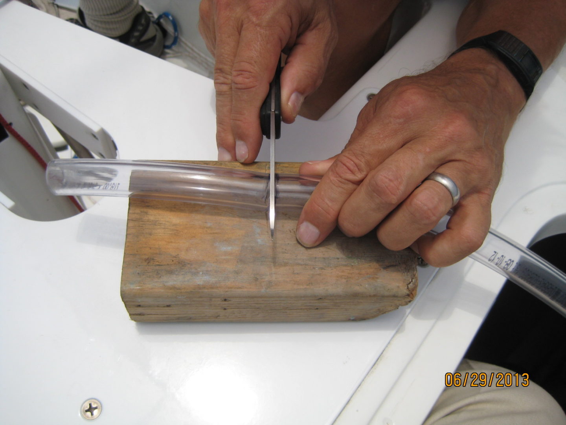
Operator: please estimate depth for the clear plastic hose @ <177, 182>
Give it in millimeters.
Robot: 241 millimeters.
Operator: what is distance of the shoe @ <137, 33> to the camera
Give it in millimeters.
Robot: 519 millimeters.
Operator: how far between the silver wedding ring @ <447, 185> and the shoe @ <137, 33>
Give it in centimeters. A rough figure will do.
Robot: 44 centimeters.
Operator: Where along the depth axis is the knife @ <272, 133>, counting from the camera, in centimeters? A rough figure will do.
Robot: 25 centimeters.
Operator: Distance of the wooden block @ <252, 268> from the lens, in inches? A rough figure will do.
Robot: 9 inches.
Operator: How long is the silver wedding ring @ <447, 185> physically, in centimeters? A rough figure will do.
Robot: 2 centimeters.
